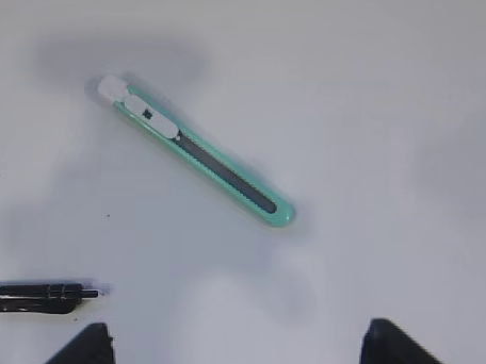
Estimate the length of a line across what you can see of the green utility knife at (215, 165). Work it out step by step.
Real size ≈ 12.9 cm
Edges: (102, 80), (290, 222)
Size in pixels = √((290 - 102)² + (222 - 80)²) = 236 px
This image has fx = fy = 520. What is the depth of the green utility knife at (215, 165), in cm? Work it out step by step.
Depth = focal length · real size / size in pixels = 520 · 12.9 / 236 = 28.4 cm
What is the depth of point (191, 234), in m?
0.292
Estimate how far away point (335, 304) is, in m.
0.290
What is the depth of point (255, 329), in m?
0.288
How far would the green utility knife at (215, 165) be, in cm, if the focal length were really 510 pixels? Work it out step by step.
Depth = focal length · real size / size in pixels = 510 · 12.9 / 236 = 27.9 cm
